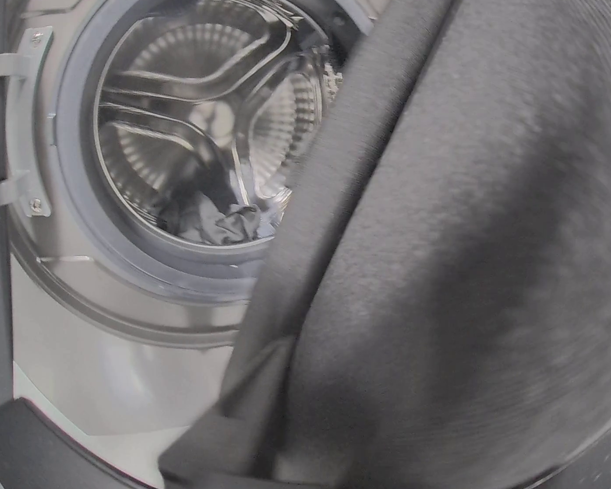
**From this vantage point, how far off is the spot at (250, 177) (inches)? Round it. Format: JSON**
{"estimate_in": 19}

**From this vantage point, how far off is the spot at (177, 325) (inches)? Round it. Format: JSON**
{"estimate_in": 9}

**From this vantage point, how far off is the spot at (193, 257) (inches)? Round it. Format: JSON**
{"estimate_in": 10}

